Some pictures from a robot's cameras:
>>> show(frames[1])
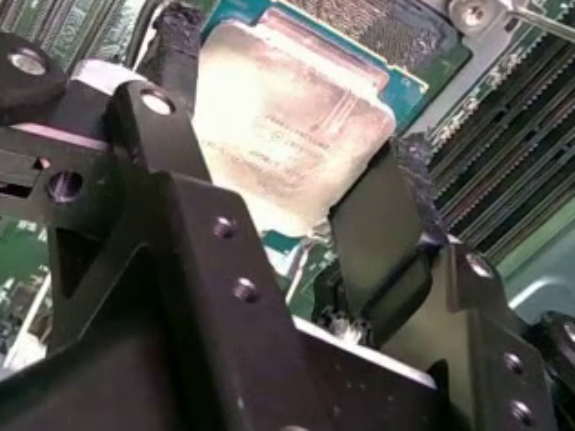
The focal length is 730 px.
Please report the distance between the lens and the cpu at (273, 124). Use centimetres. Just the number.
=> 14.4
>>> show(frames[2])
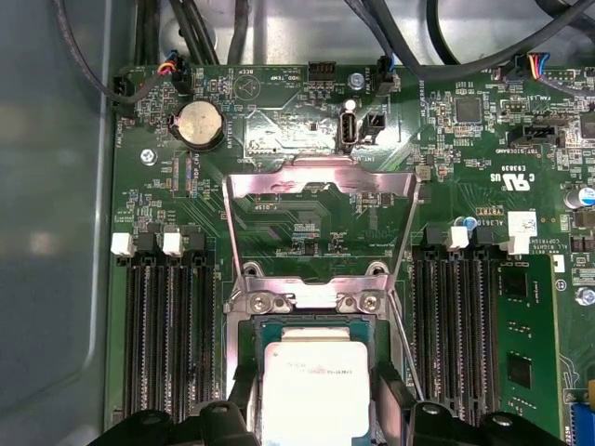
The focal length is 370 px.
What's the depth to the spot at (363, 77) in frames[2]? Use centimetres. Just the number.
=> 17.1
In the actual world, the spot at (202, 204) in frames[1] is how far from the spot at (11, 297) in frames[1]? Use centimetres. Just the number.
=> 16.1
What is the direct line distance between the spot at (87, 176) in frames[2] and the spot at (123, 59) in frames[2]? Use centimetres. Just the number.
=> 6.5
